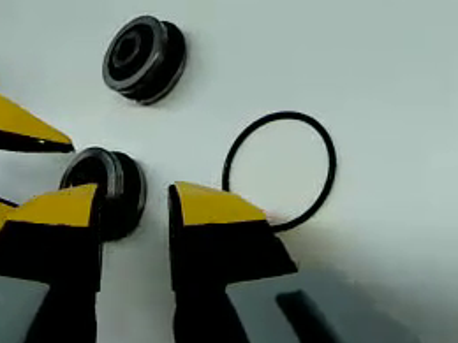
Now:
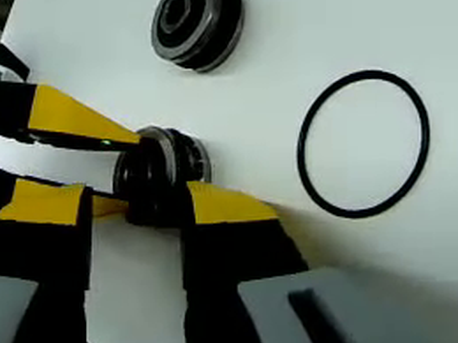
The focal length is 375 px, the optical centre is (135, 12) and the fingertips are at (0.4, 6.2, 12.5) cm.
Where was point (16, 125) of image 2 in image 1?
out of view
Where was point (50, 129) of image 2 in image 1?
out of view
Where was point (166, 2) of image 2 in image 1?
[118, 41]
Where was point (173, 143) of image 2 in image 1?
[117, 163]
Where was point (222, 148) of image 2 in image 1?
[158, 170]
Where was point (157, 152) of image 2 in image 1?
[101, 171]
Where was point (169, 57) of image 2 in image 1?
[117, 88]
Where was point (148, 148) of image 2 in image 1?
[92, 169]
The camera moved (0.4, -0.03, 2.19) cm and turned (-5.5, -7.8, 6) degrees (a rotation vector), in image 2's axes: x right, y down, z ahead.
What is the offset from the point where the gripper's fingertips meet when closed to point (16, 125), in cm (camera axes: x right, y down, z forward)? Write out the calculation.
Same point in image 1: out of view, so can't triangulate
Estimated depth ~ 14.6 cm
Right of the camera ~ -5.0 cm
Down from the camera ~ 4.8 cm
Offset = (right, down, depth) - fingertips = (-5.0, 4.8, 14.6) - (0.4, 6.2, 12.5) = (-5.4, -1.4, 2.1) cm
Between the fingers? no
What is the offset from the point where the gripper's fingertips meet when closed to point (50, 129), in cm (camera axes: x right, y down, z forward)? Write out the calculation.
Same point in image 1: out of view, so can't triangulate
Estimated depth ~ 14.3 cm
Right of the camera ~ -3.4 cm
Down from the camera ~ 4.7 cm
Offset = (right, down, depth) - fingertips = (-3.4, 4.7, 14.3) - (0.4, 6.2, 12.5) = (-3.8, -1.5, 1.8) cm
Between the fingers? no
